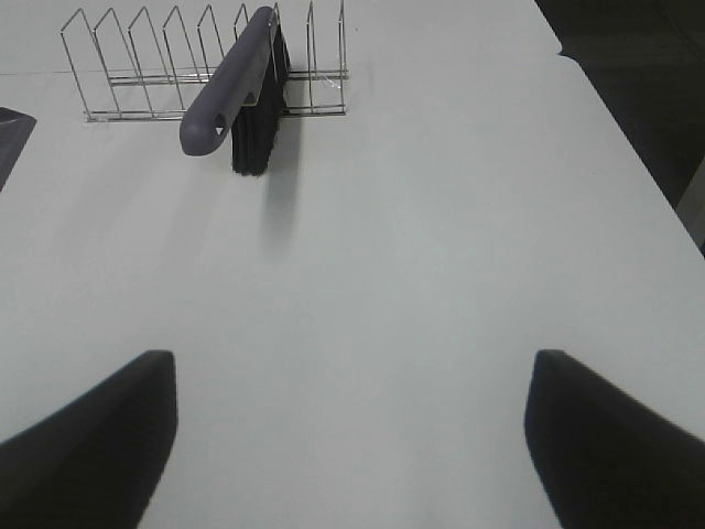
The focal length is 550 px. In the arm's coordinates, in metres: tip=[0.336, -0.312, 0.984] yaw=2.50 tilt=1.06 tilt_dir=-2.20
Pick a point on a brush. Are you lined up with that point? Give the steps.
Brush: pixel (237, 83)
Going straight down, the gripper lands: below the image
Gap right in the image: about -0.087 m
Gap up in the image: about 0.329 m
Image right, in the arm's axes = (cos(yaw), sin(yaw)) = (cos(2.50), sin(2.50)) = (-0.801, 0.598)
Image up, in the arm's axes = (-sin(yaw), cos(yaw)) = (-0.598, -0.801)
Move = gap right * image right + gap up * image up = -0.087 * (-0.801, 0.598) + 0.329 * (-0.598, -0.801) = (-0.127, -0.316) m
Goal = tip + move = (0.336, -0.312) + (-0.127, -0.316) = (0.209, -0.628) m
Length of the move = sqrt((-0.127)^2 + (-0.316)^2) = 0.341 m
Lined up (within 0.02 m)? 0.341 >= 0.02, so no
